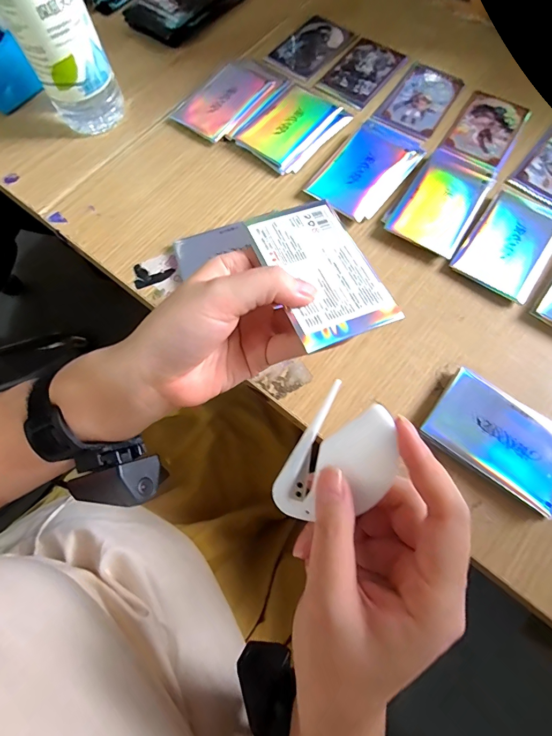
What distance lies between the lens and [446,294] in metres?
0.30

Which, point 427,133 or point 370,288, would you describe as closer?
point 370,288

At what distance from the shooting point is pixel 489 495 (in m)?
0.25

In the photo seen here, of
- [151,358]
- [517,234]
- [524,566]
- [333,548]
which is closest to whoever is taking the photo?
[333,548]

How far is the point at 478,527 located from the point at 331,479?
0.14 meters

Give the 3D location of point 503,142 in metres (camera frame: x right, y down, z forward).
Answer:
(0.215, -0.214, 0.355)

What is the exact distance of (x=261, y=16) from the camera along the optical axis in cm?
42.2

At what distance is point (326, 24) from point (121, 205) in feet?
1.02

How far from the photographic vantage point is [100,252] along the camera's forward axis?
0.33 metres

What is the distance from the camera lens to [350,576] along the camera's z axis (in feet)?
0.53

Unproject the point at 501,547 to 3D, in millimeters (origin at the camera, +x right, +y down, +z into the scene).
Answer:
(147, 117, 244)

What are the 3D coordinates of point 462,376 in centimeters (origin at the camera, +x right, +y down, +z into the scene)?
(13.6, 0.6, 27.2)

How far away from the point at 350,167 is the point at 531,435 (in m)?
0.26

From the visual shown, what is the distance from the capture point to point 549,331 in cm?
29.2

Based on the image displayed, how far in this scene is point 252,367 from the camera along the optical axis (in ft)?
0.73

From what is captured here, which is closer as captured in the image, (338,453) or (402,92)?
(338,453)

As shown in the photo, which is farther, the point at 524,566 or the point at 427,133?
the point at 427,133

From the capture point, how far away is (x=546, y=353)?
0.29 m

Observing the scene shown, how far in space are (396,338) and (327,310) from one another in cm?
11.5

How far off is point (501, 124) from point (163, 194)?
331mm

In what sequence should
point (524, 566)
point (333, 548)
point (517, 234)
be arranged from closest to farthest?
point (333, 548) < point (524, 566) < point (517, 234)

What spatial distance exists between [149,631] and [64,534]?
115 mm

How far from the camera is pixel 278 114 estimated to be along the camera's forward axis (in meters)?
0.36
